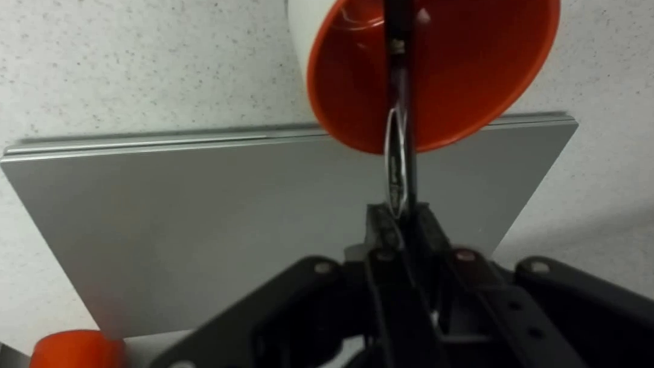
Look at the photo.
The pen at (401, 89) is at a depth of 0.16 m.
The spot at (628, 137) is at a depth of 0.36 m.
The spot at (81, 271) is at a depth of 0.32 m.
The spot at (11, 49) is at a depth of 0.21 m.
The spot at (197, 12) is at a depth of 0.21 m.
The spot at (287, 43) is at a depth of 0.23 m.
